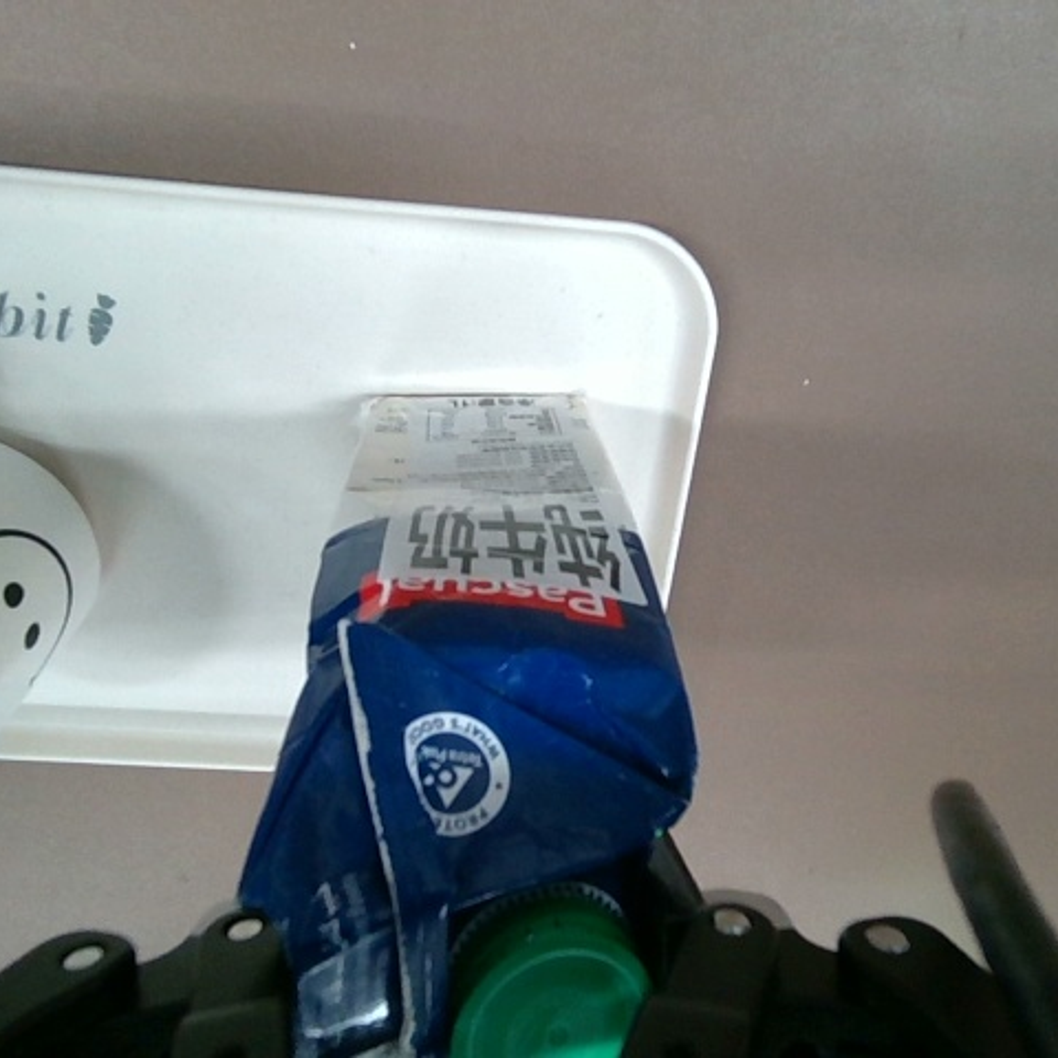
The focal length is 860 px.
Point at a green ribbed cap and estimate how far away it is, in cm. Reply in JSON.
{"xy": [549, 988], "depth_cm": 10.7}
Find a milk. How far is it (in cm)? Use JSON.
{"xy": [486, 728], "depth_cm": 11.7}
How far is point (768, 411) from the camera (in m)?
0.297
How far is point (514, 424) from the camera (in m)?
0.251
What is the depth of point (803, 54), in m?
0.246
